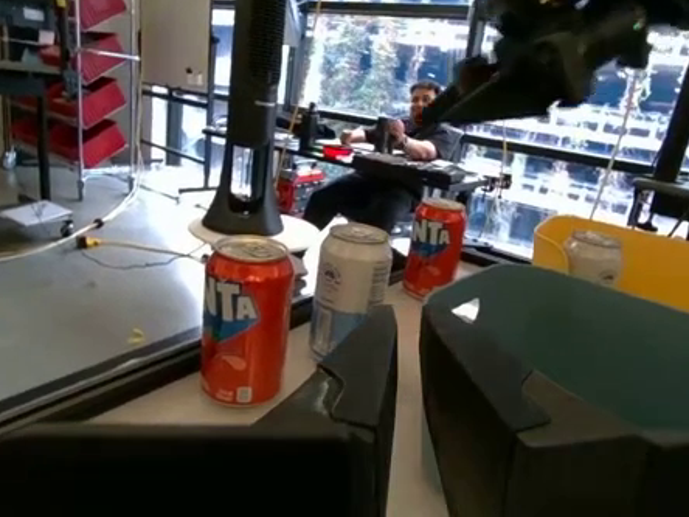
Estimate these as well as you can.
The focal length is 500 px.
Question: Suppose a gust pushed the red can at (x=249, y=266) leftward in the camera's view. Would that bring it nearer to the silver can at (x=356, y=253) side to side? Format: JSON
Answer: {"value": "no"}

Question: A tray lid slides in from the camera's right side. Which is hidden last: the silver can at (x=356, y=253) or the red can at (x=249, y=266)? Format: JSON
Answer: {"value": "the red can"}

